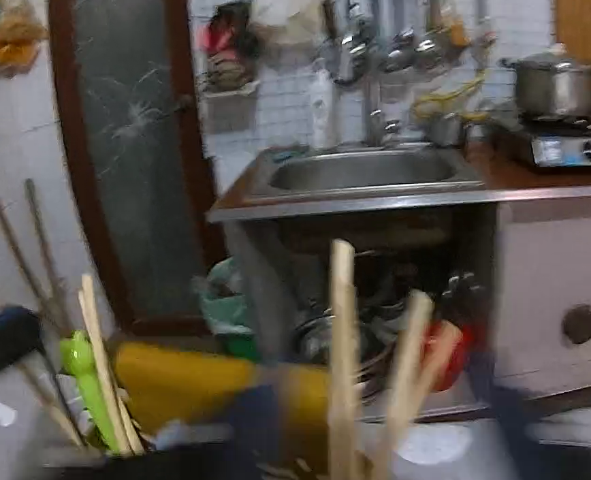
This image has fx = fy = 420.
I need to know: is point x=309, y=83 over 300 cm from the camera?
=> No.
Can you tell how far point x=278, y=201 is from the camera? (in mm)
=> Looks like 853 mm.
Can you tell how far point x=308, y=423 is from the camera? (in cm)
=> It's 14.9 cm away.
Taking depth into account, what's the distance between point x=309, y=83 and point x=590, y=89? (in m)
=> About 0.844 m, straight-line.
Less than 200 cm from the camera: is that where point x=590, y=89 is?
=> Yes.
